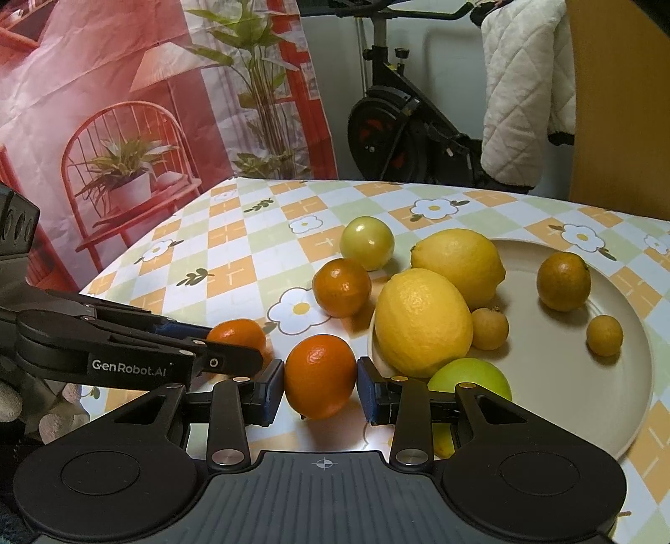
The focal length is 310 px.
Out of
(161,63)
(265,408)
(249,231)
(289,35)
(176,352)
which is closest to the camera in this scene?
(265,408)

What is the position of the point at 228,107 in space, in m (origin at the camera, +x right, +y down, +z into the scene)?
(-0.290, -0.574, 0.817)

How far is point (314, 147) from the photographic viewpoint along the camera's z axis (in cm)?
103.5

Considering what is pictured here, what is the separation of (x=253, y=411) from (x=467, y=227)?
0.284 m

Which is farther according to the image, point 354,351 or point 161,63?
point 161,63

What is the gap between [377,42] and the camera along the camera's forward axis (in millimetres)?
864

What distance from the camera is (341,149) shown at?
55.53 inches

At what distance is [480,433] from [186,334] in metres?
0.190

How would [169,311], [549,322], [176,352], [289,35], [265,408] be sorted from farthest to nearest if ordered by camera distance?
[289,35] → [169,311] → [549,322] → [176,352] → [265,408]

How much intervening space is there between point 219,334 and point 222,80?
3.005 ft

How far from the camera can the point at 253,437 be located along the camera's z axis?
0.573ft

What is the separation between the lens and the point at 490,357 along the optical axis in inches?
6.76

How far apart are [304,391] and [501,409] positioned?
79 mm

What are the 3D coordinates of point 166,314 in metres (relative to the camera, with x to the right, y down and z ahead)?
(-0.159, 0.023, 0.291)

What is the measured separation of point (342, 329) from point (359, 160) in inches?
50.69

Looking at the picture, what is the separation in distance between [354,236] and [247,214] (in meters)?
0.237

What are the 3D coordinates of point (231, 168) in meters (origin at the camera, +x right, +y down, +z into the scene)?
(-0.292, -0.403, 0.928)

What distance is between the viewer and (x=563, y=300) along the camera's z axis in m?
0.162

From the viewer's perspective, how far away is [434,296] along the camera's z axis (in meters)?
0.155

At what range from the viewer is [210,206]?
1.648 feet

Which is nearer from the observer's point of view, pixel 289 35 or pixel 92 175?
pixel 92 175

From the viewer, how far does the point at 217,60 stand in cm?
71.5

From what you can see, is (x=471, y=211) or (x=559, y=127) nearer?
(x=471, y=211)
